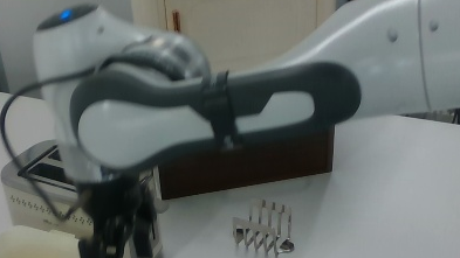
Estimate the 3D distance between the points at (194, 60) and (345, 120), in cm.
17.6
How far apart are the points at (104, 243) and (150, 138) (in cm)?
25.2
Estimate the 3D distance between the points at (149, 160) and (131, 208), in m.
0.183
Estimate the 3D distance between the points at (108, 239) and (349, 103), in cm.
34.8
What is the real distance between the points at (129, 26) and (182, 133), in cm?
15.5
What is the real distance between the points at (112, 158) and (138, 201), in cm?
19.1
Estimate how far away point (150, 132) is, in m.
0.614
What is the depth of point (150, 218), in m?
0.912
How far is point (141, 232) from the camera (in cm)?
90.7
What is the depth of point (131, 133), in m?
0.615
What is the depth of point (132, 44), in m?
0.694
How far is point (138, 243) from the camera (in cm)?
91.7
